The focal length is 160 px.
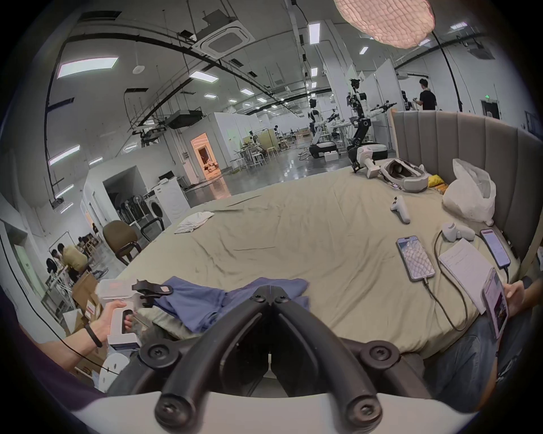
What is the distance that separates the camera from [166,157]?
6485 millimetres

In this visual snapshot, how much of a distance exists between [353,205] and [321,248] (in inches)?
10.90

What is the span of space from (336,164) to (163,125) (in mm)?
7613

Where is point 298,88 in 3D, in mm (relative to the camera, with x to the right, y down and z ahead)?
(1298, -6151, 6001)

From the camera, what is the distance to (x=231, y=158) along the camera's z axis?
22.332ft

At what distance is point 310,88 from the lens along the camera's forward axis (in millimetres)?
5599

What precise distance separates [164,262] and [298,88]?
8.50 m

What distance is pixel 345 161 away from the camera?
2.95m

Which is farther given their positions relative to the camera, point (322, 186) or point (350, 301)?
point (322, 186)

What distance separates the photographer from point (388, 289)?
274mm

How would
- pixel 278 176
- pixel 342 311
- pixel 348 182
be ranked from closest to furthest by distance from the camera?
pixel 342 311 → pixel 348 182 → pixel 278 176

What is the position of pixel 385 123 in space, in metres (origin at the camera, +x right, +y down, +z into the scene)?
(2.441, -2.013, 2.478)

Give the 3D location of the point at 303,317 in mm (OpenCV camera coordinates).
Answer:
(16, 52, 72)

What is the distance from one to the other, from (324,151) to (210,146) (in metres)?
5.50

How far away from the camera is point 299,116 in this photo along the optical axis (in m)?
6.41

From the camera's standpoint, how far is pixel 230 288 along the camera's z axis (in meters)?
0.44

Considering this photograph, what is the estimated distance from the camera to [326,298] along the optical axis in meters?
0.32

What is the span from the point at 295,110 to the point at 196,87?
4.69 metres

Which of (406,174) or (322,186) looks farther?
(322,186)

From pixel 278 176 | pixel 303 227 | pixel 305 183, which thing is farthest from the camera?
pixel 278 176

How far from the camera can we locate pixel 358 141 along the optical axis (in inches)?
89.39

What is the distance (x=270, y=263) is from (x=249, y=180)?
383.9 centimetres

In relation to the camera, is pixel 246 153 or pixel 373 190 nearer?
pixel 373 190
